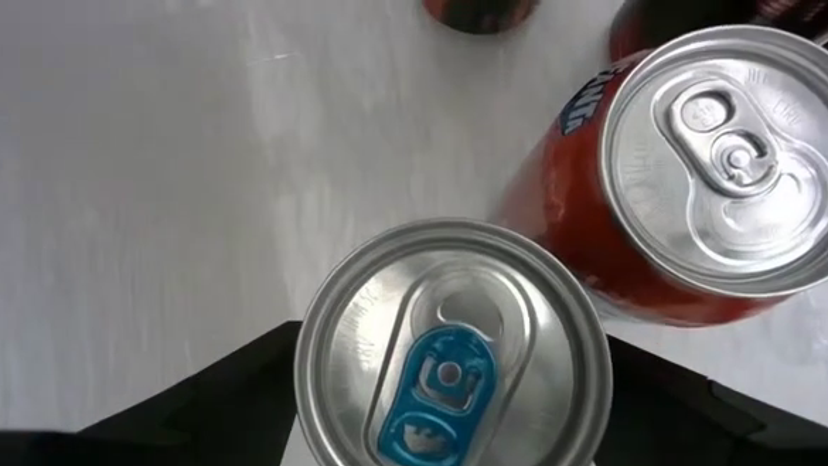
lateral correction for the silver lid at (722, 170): right
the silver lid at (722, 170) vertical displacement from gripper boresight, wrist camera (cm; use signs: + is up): 4.1
